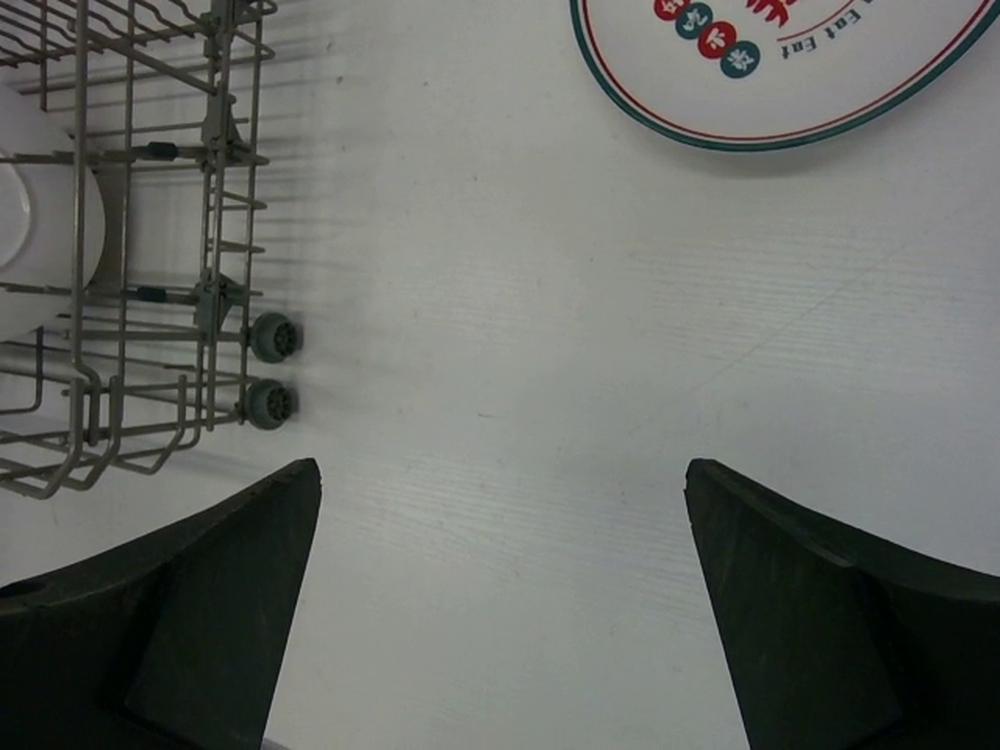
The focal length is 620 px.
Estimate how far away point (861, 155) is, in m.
0.296
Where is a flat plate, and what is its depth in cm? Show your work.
Pixel: (813, 63)
Opposite edges: (594, 75), (938, 75)
Size in the image = 938 − 594 = 344 px
Physical size ≈ 15.1 cm
Depth = focal length × physical size / size in the image = 620 × 15.1 / 344 = 27.2 cm
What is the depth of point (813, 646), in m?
0.088
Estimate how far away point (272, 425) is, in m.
0.425
